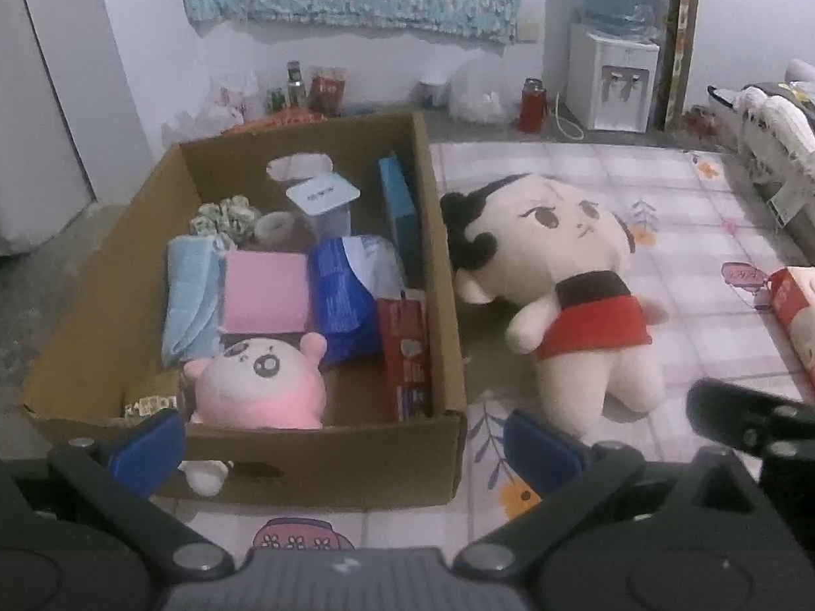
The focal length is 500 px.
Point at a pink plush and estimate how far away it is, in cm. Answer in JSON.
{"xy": [255, 383], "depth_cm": 32.1}
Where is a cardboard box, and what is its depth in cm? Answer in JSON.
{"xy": [440, 271], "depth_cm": 32.1}
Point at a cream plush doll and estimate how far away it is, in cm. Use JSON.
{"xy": [565, 291], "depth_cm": 33.4}
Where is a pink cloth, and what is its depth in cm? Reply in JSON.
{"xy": [265, 292], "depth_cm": 44.1}
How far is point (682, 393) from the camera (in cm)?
34.3
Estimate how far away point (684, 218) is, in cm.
50.6
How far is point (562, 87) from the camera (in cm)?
165.7
